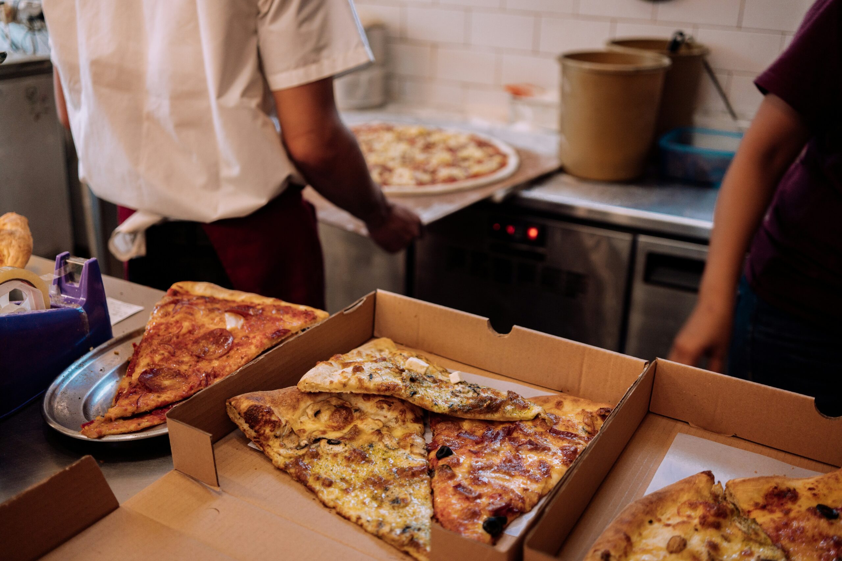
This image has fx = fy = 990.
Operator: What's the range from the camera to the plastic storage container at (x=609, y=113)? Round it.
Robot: 8 ft
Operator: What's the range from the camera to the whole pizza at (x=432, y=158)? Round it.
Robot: 9 ft
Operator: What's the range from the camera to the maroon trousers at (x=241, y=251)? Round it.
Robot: 6 ft
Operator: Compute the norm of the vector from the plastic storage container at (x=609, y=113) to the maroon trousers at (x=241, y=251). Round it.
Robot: 3 ft
